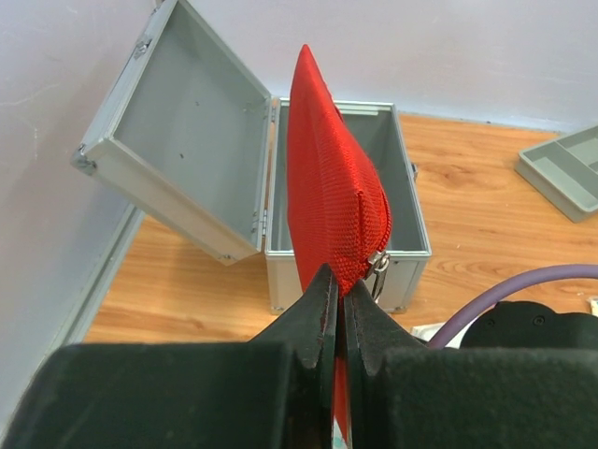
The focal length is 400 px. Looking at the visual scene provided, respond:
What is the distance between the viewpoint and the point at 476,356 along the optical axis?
0.033 m

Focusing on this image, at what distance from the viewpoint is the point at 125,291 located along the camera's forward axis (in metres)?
0.486

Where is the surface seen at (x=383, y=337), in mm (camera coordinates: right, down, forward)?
(18, 24, 84)

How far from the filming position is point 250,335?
450 millimetres

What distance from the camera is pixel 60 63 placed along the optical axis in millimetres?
456

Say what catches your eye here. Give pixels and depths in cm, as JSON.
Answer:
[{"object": "case", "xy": [405, 168], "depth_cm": 46.2}, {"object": "red fabric pouch", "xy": [332, 187], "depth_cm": 13.1}]

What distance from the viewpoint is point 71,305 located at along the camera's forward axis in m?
0.506

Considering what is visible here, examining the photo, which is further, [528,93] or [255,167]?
[528,93]

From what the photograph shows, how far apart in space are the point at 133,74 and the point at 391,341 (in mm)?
327

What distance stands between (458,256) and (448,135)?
0.880 feet

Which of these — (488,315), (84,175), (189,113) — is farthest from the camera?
(84,175)

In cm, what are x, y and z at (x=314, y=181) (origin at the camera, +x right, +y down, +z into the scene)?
(0.6, -1.6, 15.2)

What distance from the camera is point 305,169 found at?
0.540 feet

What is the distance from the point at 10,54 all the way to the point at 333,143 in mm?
396

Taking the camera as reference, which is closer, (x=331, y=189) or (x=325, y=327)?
(x=325, y=327)

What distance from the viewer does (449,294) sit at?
0.482 meters

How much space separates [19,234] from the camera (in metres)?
0.424

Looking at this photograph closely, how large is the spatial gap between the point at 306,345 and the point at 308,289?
0.042 metres
